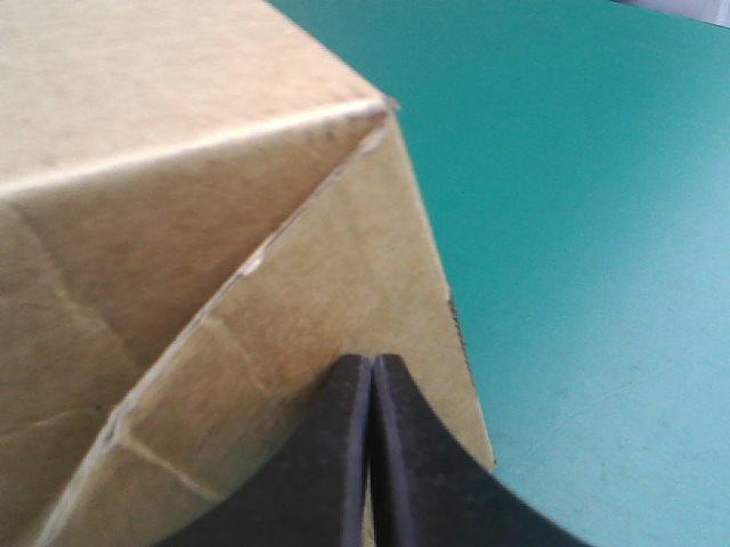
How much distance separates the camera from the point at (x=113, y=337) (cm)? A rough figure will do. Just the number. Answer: 9
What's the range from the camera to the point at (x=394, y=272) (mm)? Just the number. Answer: 118
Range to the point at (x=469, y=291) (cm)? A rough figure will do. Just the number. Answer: 31
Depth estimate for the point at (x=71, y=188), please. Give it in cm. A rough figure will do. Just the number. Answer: 7
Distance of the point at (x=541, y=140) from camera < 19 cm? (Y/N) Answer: N.
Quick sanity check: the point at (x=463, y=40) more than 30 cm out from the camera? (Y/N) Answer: Y.
